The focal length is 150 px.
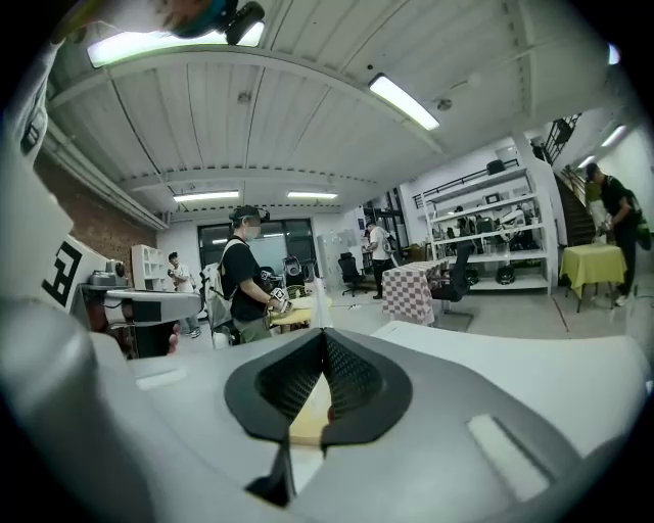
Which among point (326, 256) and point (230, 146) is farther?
point (326, 256)

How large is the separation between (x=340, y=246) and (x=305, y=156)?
3136 millimetres

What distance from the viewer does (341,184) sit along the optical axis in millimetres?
3595

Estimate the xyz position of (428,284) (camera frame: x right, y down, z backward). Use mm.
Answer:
(1215, 331, -1631)

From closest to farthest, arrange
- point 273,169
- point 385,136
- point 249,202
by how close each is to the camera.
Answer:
point 385,136 < point 273,169 < point 249,202

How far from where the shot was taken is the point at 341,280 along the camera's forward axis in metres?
4.914

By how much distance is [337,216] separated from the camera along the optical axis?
5688 millimetres

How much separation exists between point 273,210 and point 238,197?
1.279m

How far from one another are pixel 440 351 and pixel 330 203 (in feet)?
17.801

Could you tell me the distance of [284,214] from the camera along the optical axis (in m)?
4.966

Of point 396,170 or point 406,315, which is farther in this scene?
point 396,170

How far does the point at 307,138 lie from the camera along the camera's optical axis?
2100mm

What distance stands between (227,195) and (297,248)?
113.36 inches

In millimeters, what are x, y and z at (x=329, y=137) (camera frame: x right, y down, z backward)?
(50, -1939, -2144)

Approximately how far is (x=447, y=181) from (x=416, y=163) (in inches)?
184.27

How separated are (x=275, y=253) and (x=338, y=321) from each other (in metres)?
3.273

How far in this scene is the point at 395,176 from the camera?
365.0 cm

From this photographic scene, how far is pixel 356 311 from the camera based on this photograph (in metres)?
2.934

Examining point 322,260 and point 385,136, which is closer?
point 385,136

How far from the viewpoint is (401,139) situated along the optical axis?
2279mm

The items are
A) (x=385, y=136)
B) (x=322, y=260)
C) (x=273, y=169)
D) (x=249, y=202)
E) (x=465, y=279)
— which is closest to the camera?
(x=465, y=279)

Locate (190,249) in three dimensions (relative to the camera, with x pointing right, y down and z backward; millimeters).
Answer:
(-3971, -204, -3662)

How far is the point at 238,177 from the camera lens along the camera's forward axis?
2.431 m
